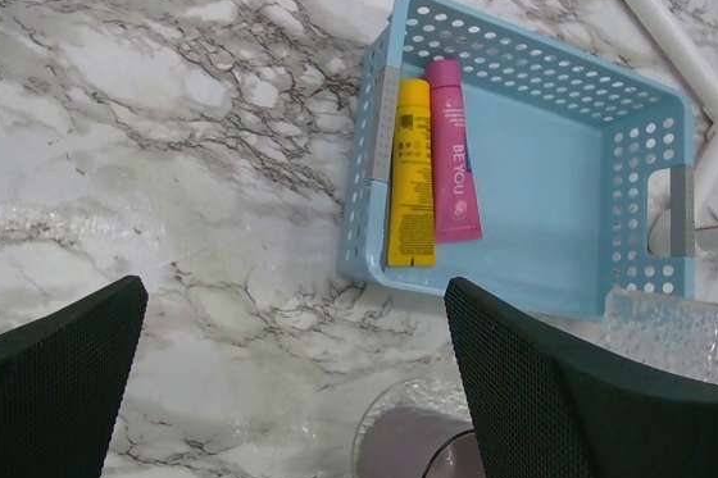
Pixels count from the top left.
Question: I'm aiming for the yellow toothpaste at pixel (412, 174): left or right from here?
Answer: right

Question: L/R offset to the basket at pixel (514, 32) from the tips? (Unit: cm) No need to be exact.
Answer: 16 to the right

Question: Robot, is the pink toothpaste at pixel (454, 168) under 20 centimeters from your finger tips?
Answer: No.

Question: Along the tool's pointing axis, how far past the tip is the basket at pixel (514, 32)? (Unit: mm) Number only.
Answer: 272

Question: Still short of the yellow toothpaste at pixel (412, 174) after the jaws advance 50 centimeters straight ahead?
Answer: No.

